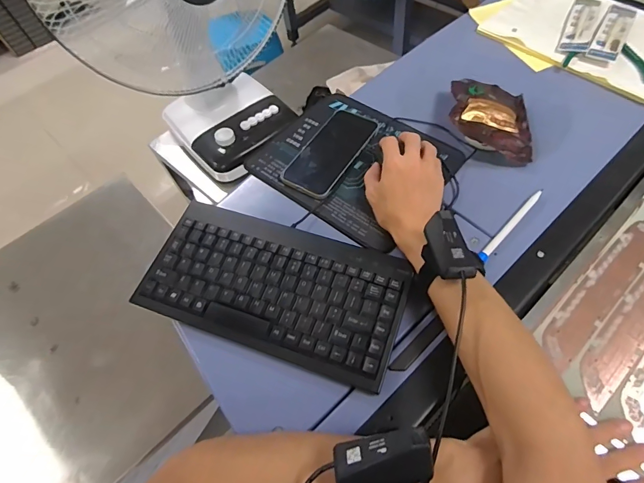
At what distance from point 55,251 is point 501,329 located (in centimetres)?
90.5

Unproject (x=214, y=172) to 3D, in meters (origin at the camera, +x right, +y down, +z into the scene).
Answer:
(-0.246, -0.160, 0.891)

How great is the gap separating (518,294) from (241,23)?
0.729 m

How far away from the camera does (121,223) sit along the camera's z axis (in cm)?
91.0

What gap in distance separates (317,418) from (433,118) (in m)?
0.473

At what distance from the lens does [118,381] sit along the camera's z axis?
687 mm

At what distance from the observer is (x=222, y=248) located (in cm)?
45.5

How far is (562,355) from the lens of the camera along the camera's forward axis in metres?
0.379

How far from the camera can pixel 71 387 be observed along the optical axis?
2.243ft

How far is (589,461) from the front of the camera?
250 millimetres

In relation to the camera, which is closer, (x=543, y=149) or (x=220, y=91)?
(x=543, y=149)

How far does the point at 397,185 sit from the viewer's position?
17.46 inches

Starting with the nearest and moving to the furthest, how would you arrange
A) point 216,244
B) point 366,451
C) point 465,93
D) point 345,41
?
point 366,451 → point 216,244 → point 465,93 → point 345,41

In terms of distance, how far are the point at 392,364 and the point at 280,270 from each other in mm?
158

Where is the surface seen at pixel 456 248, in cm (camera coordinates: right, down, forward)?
(12.6, 0.7, 34.9)

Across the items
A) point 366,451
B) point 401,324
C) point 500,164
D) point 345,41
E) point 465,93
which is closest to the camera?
point 366,451

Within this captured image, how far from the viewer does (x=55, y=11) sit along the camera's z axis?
632mm

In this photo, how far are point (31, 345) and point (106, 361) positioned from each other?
157 mm

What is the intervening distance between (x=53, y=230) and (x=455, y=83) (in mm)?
881

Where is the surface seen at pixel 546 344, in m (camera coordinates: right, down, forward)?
(0.234, 0.107, 0.386)

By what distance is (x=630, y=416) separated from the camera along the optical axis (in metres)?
0.345

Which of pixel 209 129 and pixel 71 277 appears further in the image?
pixel 209 129

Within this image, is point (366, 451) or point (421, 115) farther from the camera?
point (421, 115)
